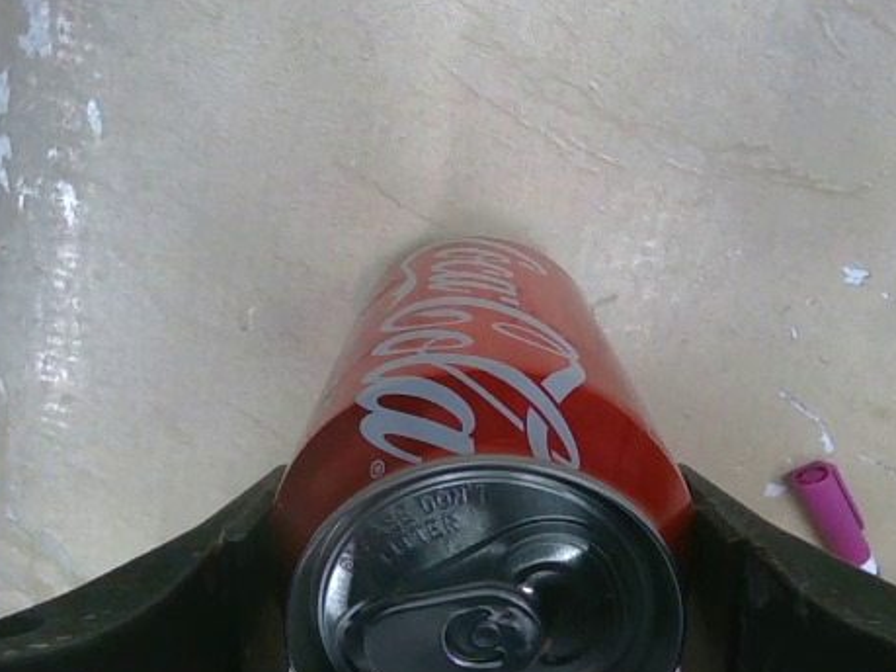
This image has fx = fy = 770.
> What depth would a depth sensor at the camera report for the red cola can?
9.5 centimeters.
